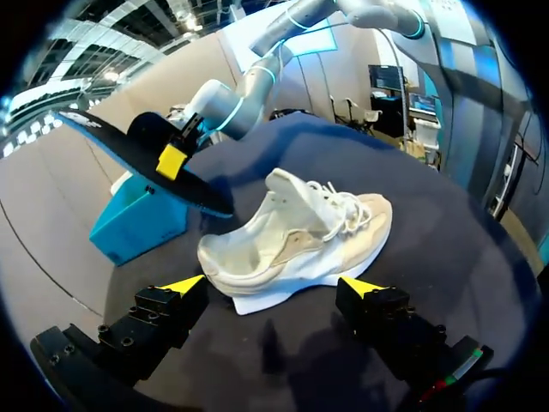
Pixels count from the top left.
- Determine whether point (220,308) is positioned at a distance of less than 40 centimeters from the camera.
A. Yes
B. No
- A. Yes
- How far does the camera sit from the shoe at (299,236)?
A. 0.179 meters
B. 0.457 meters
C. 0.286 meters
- A. 0.179 meters
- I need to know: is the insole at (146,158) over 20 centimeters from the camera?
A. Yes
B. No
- B. No
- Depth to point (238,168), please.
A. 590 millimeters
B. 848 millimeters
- A. 590 millimeters
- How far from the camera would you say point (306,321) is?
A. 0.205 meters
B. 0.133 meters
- A. 0.205 meters
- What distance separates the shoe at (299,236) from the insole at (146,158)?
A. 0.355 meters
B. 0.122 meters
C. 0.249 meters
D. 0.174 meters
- D. 0.174 meters
